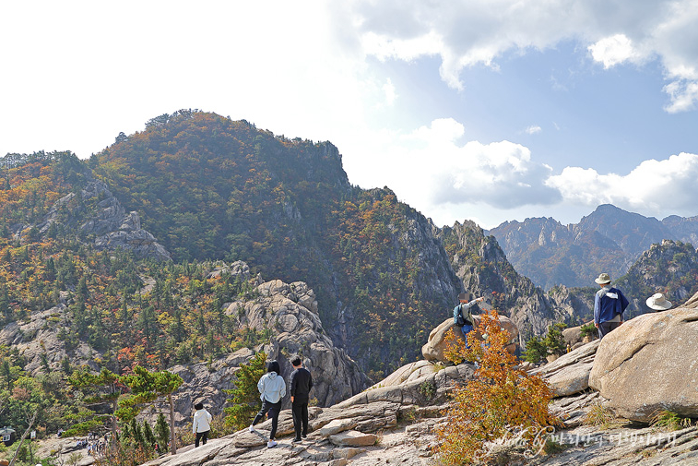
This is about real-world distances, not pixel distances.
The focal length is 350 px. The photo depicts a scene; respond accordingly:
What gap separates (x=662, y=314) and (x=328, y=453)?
334 inches

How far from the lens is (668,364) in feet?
20.5

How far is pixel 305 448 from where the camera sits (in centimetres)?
992

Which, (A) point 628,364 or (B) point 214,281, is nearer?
(A) point 628,364

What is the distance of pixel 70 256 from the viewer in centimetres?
6342

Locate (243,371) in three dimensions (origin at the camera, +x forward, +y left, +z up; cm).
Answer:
(2216, 658, -868)

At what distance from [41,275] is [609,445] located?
7536 centimetres

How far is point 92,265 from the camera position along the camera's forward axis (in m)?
63.9

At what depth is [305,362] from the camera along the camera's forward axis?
145ft

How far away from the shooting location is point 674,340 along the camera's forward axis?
649 cm

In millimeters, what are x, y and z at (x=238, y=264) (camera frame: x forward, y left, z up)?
(73332, 22895, -6563)

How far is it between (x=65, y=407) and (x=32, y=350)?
1489 cm

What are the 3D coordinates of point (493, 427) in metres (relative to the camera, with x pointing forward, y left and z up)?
(6.63, -2.72, -3.67)

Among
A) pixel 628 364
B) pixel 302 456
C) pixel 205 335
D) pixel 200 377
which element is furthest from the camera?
pixel 205 335

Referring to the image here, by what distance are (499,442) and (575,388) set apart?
10.5ft

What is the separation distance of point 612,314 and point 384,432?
7.56 m

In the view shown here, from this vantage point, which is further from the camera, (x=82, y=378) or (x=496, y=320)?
(x=82, y=378)

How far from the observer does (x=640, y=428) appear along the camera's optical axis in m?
6.29

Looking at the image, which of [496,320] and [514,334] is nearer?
[496,320]

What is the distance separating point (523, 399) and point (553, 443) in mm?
1074

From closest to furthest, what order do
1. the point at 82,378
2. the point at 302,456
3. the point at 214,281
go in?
the point at 302,456
the point at 82,378
the point at 214,281

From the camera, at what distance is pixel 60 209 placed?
7836cm

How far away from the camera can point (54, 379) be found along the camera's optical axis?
37.5 metres
